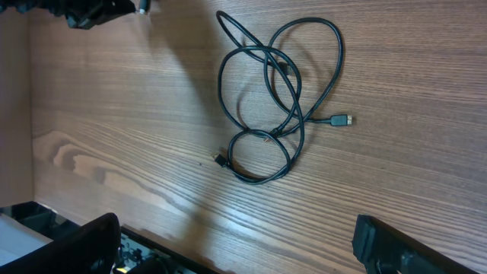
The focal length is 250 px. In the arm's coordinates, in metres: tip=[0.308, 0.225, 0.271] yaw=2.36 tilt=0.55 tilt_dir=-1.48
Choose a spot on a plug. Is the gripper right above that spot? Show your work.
Plug: pixel (340, 120)
Spot straight below the gripper: (326, 146)
Offset right in the image ≈ 0.017 m
Offset up in the image ≈ 0.037 m
Image right, in the arm's axes = (cos(yaw), sin(yaw)) = (cos(2.36), sin(2.36)) = (-0.710, 0.704)
Image up, in the arm's axes = (-sin(yaw), cos(yaw)) = (-0.704, -0.710)
Move = offset right × image right + offset up × image up = 0.017 × (-0.710, 0.704) + 0.037 × (-0.704, -0.710) = (-0.038, -0.014) m
Goal = tip + move = (0.308, 0.225) + (-0.038, -0.014) = (0.270, 0.211) m
Length of the move = √((-0.038)² + (-0.014)²) = 0.040 m
Lined up (within 0.02 m)? 0.040 ≥ 0.02, so no
